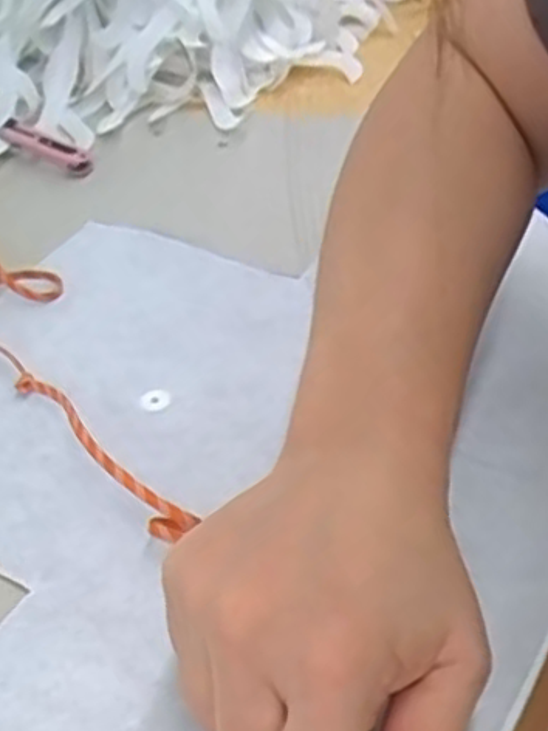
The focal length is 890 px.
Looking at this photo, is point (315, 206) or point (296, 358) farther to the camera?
point (315, 206)

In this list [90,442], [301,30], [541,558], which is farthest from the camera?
[301,30]

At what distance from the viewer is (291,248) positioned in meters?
0.527

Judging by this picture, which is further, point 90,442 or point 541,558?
point 90,442

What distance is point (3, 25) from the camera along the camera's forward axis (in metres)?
0.587

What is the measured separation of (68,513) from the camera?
33.7 centimetres

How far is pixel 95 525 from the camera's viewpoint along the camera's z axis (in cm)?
33.1

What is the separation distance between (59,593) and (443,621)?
0.469 feet

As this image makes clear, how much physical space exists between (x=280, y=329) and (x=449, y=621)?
19.5cm

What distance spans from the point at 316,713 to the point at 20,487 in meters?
0.182

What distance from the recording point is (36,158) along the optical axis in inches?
21.36

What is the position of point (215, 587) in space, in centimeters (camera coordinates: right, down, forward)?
(-1.5, 5.9, 22.9)

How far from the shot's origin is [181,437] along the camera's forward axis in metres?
0.362

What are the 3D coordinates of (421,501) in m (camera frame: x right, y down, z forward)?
(0.042, 0.039, 0.254)

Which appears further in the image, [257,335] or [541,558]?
[257,335]

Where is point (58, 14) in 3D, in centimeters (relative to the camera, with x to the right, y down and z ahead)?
(-13.8, -21.8, 58.6)

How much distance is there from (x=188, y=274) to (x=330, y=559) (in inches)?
9.44

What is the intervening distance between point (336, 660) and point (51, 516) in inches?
6.32

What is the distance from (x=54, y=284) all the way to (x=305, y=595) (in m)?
0.267

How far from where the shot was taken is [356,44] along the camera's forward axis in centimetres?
62.9

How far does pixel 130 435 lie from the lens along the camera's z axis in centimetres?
36.4

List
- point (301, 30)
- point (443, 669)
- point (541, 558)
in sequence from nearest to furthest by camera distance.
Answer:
point (443, 669) → point (541, 558) → point (301, 30)

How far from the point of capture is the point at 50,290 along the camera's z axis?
1.445 ft
